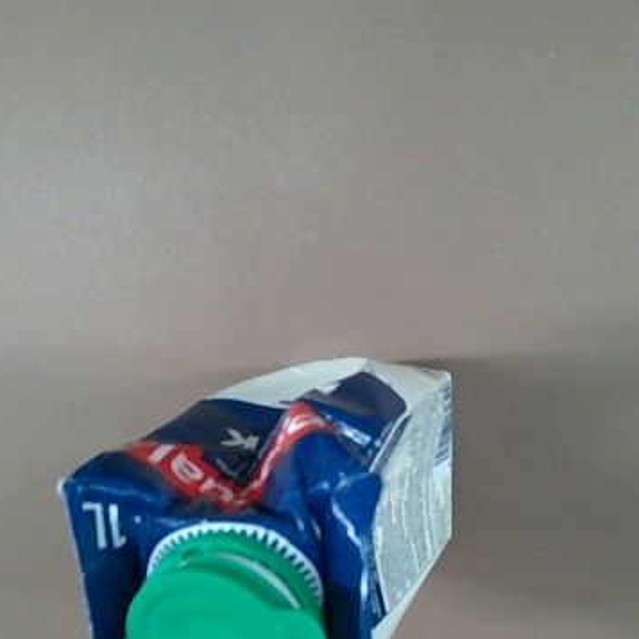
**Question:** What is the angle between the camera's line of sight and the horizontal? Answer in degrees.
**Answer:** 78

